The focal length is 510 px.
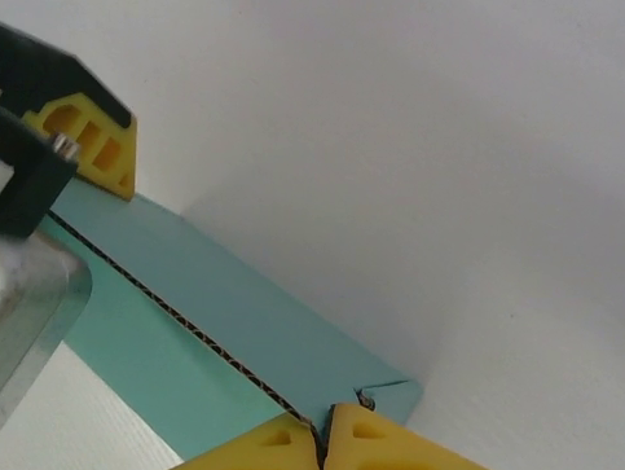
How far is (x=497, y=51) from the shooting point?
0.233 meters

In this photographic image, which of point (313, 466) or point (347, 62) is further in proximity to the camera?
point (347, 62)

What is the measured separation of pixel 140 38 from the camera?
1.005 ft

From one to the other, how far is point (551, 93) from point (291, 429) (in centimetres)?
19.9

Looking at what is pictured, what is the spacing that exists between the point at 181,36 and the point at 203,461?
0.275m

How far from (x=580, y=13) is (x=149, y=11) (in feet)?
0.779

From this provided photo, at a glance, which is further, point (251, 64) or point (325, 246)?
point (251, 64)

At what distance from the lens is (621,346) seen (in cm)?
19.0

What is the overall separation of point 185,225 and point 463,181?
0.433 feet

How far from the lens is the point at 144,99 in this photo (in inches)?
11.59

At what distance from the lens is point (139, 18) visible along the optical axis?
310mm

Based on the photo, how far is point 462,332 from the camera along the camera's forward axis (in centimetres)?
21.0

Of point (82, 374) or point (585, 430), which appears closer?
point (585, 430)

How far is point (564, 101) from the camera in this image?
0.218 metres

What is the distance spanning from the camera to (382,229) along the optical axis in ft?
0.759

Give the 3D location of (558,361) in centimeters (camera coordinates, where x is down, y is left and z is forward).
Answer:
(5.0, -9.7, 19.6)

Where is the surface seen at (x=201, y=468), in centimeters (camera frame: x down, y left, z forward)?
(3.3, 1.6, 7.0)
